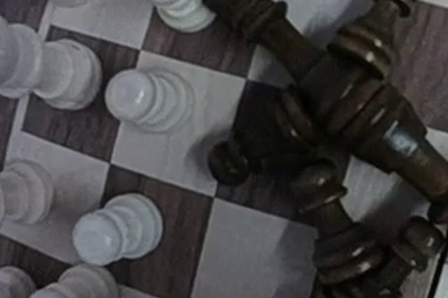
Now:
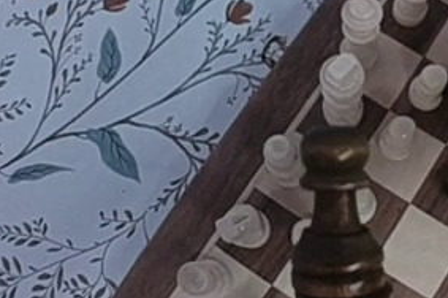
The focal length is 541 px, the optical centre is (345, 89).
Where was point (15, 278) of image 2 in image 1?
out of view
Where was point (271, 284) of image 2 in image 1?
out of view
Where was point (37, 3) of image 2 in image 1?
out of view
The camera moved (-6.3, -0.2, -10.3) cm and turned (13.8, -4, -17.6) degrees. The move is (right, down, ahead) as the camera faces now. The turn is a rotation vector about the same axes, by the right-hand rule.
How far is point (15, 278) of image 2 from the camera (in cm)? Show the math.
Match in image 1: out of view, so can't triangulate
Estimated depth ≈ 23.5 cm
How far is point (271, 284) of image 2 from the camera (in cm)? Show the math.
Match in image 1: out of view, so can't triangulate
Estimated depth ≈ 21.5 cm
